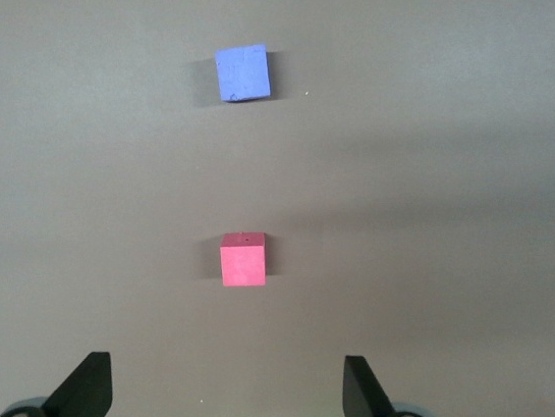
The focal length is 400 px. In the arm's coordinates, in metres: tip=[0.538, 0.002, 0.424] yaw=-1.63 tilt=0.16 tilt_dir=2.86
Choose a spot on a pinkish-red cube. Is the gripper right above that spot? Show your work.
Pinkish-red cube: at (241, 249)
Going straight down, the gripper lands at: (255, 200)
Gap right in the image ≈ -0.019 m
Gap up in the image ≈ -0.058 m
Image right, in the arm's axes = (cos(yaw), sin(yaw)) = (cos(-1.63), sin(-1.63)) = (-0.059, -0.998)
Image up, in the arm's axes = (-sin(yaw), cos(yaw)) = (0.998, -0.059)
Move = gap right × image right + gap up × image up = -0.019 × (-0.059, -0.998) + (-0.058) × (0.998, -0.059) = (-0.057, 0.022) m
Goal = tip + move = (0.538, 0.002) + (-0.057, 0.022) = (0.481, 0.024) m
Distance to move = √((-0.057)² + 0.022²) = 0.061 m
Lined up (within 0.02 m)? 0.061 ≥ 0.02, so no
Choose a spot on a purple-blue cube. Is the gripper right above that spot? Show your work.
Purple-blue cube: at (243, 81)
Going straight down, the gripper lands at: (255, 200)
Gap right in the image ≈ -0.008 m
Gap up in the image ≈ 0.159 m
Image right, in the arm's axes = (cos(yaw), sin(yaw)) = (cos(-1.63), sin(-1.63)) = (-0.059, -0.998)
Image up, in the arm's axes = (-sin(yaw), cos(yaw)) = (0.998, -0.059)
Move = gap right × image right + gap up × image up = -0.008 × (-0.059, -0.998) + 0.159 × (0.998, -0.059) = (0.159, -0.001) m
Goal = tip + move = (0.538, 0.002) + (0.159, -0.001) = (0.697, 0.001) m
Distance to move = √(0.159² + (-0.001)²) = 0.159 m
Lined up (within 0.02 m)? 0.159 ≥ 0.02, so no
